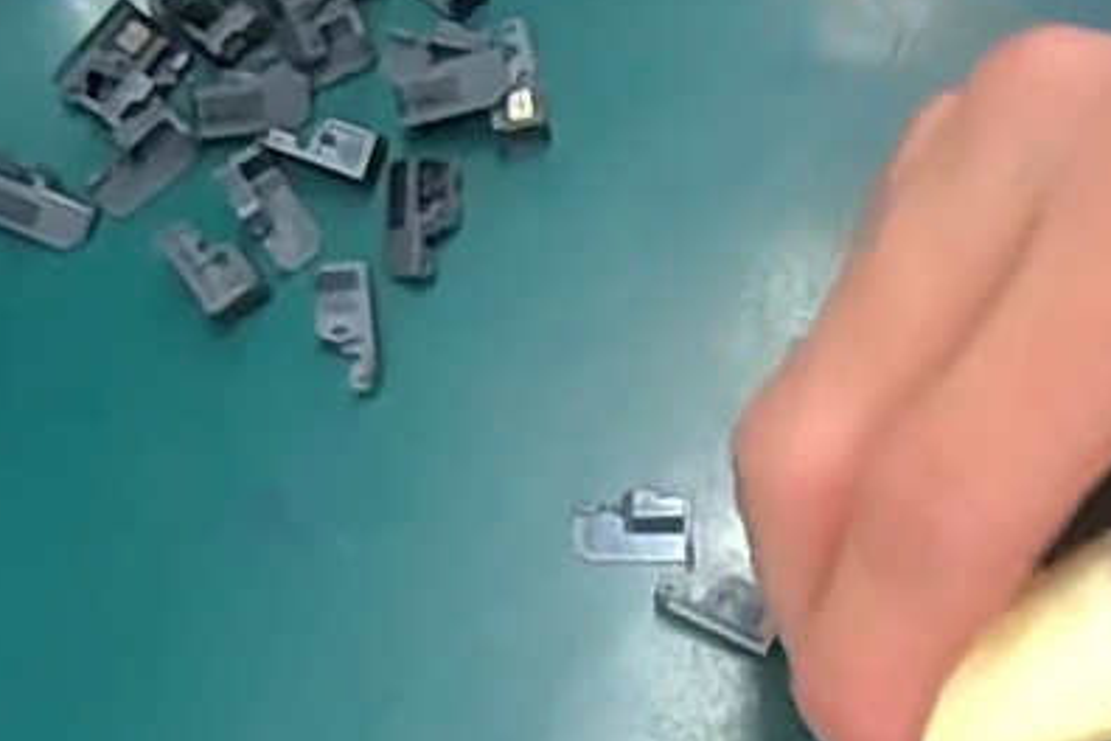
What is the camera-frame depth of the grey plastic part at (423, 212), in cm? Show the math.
Edges: (419, 153), (419, 287)
Physical size across the view ≈ 2.5 cm
Size in the image = 287 - 153 = 134 px
Focal length ≈ 1630 px
Depth = focal length × physical size / size in the image = 1630 × 2.5 / 134 = 30.4 cm
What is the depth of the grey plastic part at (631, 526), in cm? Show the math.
Edges: (572, 530), (691, 530)
Physical size across the view ≈ 2.1 cm
Size in the image = 691 - 572 = 119 px
Depth = focal length × physical size / size in the image = 1630 × 2.1 / 119 = 28.8 cm
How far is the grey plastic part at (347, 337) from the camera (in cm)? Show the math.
Edges: (341, 261), (360, 398)
Physical size across the view ≈ 2.5 cm
Size in the image = √((360 - 341)² + (398 - 261)²) = 138 px
Depth = focal length × physical size / size in the image = 1630 × 2.5 / 138 = 29.5 cm
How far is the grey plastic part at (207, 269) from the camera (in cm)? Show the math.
Edges: (174, 224), (238, 321)
Physical size across the view ≈ 2.2 cm
Size in the image = √((238 - 174)² + (321 - 224)²) = 116 px
Depth = focal length × physical size / size in the image = 1630 × 2.2 / 116 = 30.9 cm
